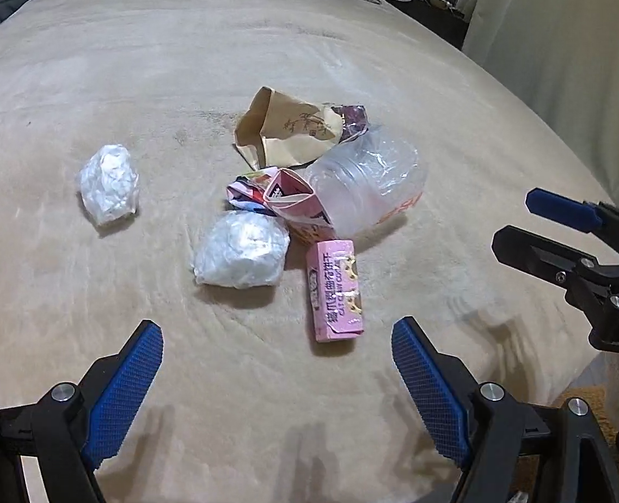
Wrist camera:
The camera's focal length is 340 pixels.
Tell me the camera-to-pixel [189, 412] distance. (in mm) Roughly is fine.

About 172 mm

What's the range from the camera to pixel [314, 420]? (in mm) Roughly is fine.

About 193 mm

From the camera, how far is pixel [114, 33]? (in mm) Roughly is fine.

About 396 mm

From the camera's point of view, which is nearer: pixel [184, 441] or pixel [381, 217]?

Pixel [184, 441]

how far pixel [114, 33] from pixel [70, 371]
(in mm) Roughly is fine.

About 523 mm

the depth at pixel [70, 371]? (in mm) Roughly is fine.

About 156 mm

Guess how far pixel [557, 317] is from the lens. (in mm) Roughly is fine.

About 305 mm

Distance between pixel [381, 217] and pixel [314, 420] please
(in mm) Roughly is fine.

About 148 mm

